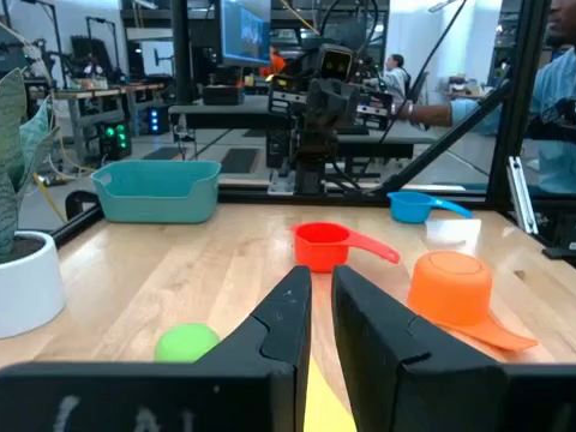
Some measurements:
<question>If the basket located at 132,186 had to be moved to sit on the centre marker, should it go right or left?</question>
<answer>right</answer>
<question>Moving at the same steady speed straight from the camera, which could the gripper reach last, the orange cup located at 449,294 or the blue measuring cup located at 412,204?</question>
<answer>the blue measuring cup</answer>
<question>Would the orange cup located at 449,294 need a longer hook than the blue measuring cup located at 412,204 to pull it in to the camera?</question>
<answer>no</answer>
